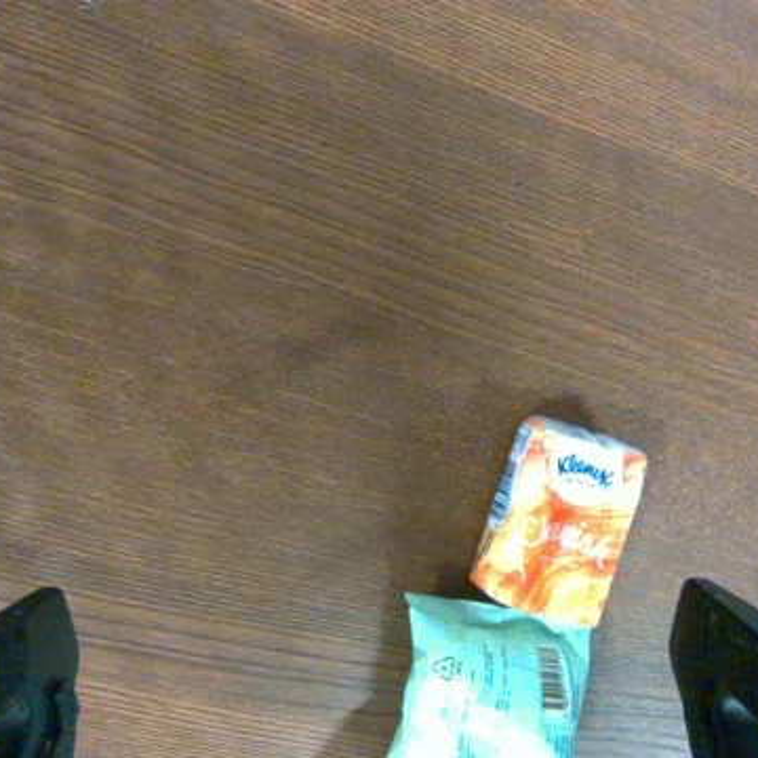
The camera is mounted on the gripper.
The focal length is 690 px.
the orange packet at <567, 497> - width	55 millimeters
